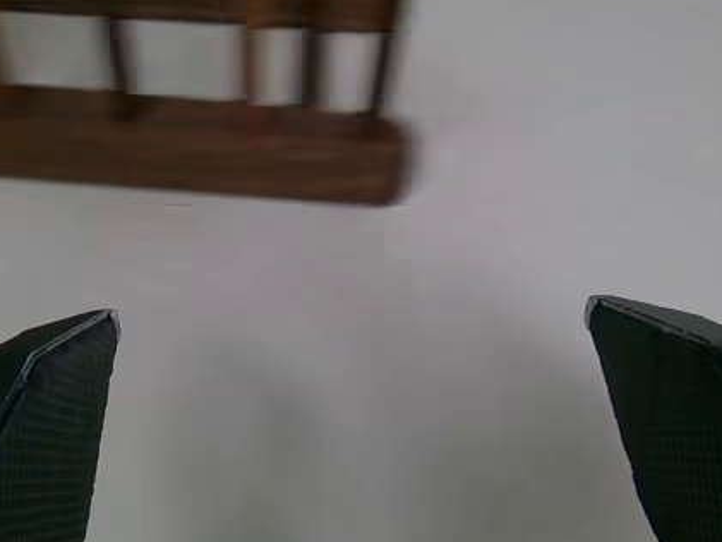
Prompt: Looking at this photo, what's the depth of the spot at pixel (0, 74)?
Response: 8.1 inches

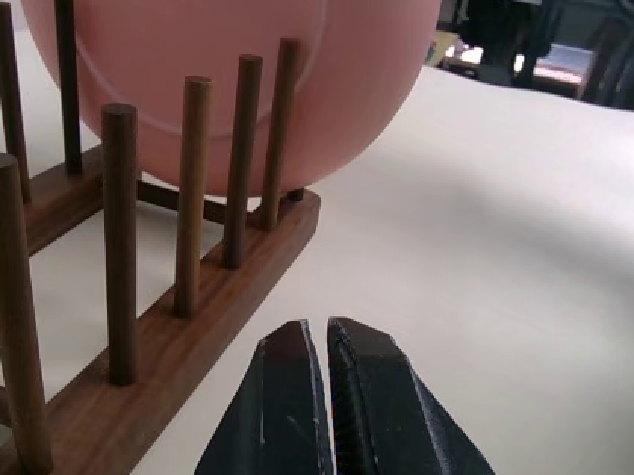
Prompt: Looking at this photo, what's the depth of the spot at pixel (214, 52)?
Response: 9.8 inches

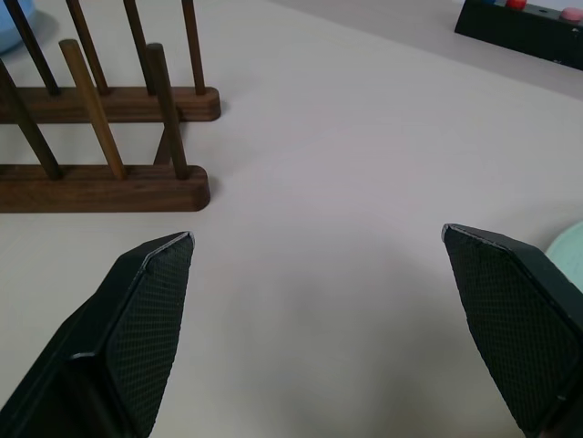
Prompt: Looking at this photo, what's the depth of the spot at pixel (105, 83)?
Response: 10.6 inches

